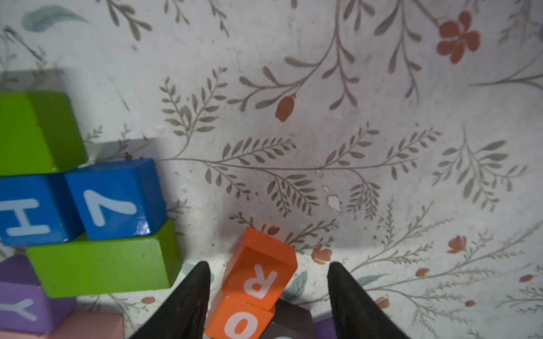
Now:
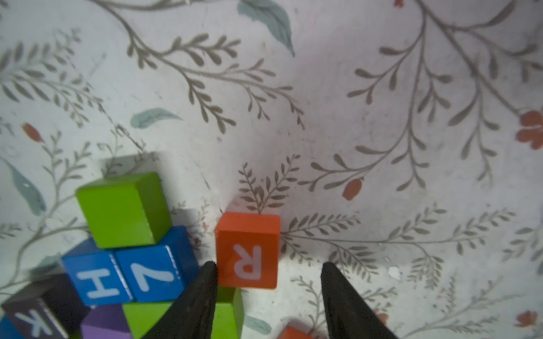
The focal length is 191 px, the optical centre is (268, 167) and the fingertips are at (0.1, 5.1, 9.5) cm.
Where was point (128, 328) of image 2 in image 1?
[37, 279]
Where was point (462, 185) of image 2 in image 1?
[392, 102]
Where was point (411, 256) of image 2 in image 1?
[349, 184]
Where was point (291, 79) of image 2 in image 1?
out of view
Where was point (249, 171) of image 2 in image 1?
[171, 88]
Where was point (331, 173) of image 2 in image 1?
[262, 90]
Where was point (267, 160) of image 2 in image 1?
[191, 74]
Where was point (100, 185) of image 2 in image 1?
out of view
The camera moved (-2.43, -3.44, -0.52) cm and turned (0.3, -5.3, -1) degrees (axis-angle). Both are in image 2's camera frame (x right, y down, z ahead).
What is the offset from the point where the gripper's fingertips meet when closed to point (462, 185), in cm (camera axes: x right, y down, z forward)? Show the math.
In image 1: (392, 102)
Lens distortion: small
Corrected for the turn = (392, 102) rotated by (-0.3, 5.3, 1) degrees = (420, 101)
Shift in y = 101 − 185 = -84 px
Pixels from centre = 101 − 167 = -66 px
Depth = (focal length × move down − pixels from centre × move ahead) ÷ shift = (191 × (-3.44) − (-66) × (-0.52)) ÷ (-84) = (-657.04 − 34.32) ÷ (-84) = -691.36 ÷ (-84) = 8.2 cm
Right of the camera = (x − centre x) × depth ÷ focal length = (462 − 268) × 8.2 ÷ 191 = 8.3 cm
Down from the camera = (y − centre y) × depth ÷ focal length = (185 − 167) × 8.2 ÷ 191 = 0.8 cm
Offset = (right, down, depth) − fingertips = (8.3, 0.8, 8.2) − (0.1, 5.1, 9.5) = (8.2, -4.3, -1.3) cm
Between the fingers? no
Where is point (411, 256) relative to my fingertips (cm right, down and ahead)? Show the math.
In image 1: (349, 184)
Lens distortion: small
Corrected for the turn = (349, 184) rotated by (-0.3, 5.3, 1) degrees = (370, 187)
Shift in y = 187 − 256 = -69 px
Pixels from centre = 187 − 167 = 20 px
Depth = (focal length × move down − pixels from centre × move ahead) ÷ shift = (191 × (-3.44) − 20 × (-0.52)) ÷ (-69) = (-657.04 − (-10.4)) ÷ (-69) = -646.64 ÷ (-69) = 9.4 cm
Right of the camera ≈ 7.0 cm
Down from the camera ≈ 4.1 cm
Offset = (right, down, depth) − fingertips = (7.0, 4.1, 9.4) − (0.1, 5.1, 9.5) = (6.9, -1.0, -0.1) cm
Between the fingers? no
